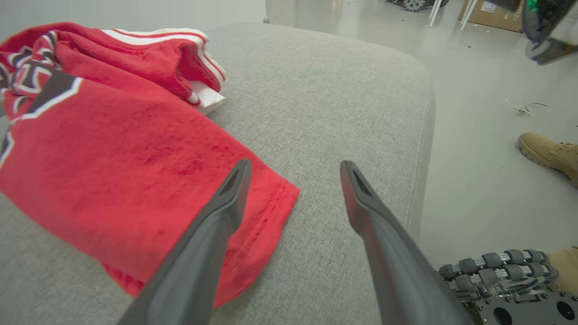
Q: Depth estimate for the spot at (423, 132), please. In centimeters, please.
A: 27.4 cm
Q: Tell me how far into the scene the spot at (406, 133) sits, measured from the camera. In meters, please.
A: 0.262 m
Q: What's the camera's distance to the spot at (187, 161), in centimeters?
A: 14.2 cm
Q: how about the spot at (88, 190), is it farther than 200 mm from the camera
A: nope
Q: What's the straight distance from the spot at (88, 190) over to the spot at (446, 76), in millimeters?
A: 1450 mm
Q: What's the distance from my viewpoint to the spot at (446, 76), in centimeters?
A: 113.1 cm
